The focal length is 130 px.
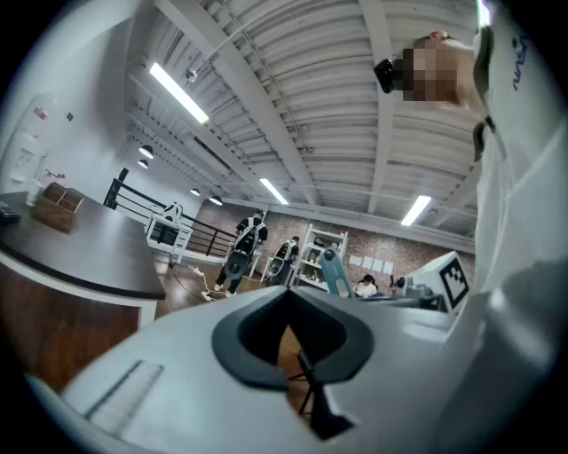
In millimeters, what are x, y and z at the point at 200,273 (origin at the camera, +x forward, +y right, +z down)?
(2315, -1708, 1013)

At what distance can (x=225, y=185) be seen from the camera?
5021mm

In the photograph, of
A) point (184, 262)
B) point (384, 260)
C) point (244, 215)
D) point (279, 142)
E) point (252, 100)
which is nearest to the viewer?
point (252, 100)

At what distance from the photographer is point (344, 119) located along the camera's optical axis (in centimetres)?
154.1

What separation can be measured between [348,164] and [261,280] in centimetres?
357.2

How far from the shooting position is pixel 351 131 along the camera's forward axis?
5.509 feet

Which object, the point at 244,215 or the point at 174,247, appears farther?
the point at 244,215

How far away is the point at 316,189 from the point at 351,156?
1568 millimetres

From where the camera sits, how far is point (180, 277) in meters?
1.78

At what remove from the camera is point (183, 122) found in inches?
80.35

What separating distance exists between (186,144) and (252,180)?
219.3cm

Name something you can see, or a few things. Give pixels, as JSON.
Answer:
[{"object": "blue knife", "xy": [332, 270]}]

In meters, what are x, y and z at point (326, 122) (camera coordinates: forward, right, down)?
(1.717, 0.610, -1.525)

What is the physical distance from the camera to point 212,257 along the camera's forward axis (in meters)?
3.59

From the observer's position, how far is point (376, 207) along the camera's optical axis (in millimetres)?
3171

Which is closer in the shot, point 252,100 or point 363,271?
point 252,100

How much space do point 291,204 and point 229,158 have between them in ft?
7.58

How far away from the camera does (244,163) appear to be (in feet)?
11.99
